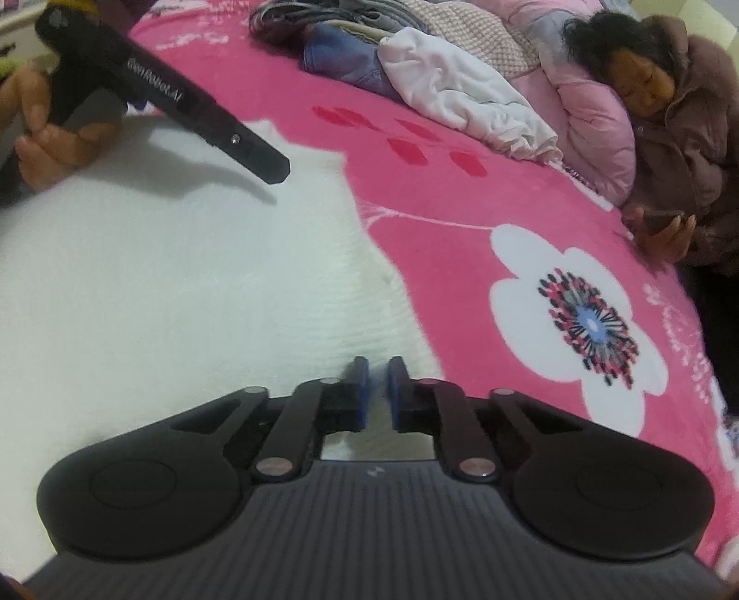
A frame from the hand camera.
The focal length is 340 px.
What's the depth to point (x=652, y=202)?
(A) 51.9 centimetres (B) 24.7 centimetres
(A) 51.9 centimetres
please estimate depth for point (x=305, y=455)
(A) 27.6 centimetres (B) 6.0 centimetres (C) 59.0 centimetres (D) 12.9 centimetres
(B) 6.0 centimetres
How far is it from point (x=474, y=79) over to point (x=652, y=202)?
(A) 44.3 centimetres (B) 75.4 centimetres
(A) 44.3 centimetres
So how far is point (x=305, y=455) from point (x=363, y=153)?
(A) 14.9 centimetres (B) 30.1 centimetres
(B) 30.1 centimetres
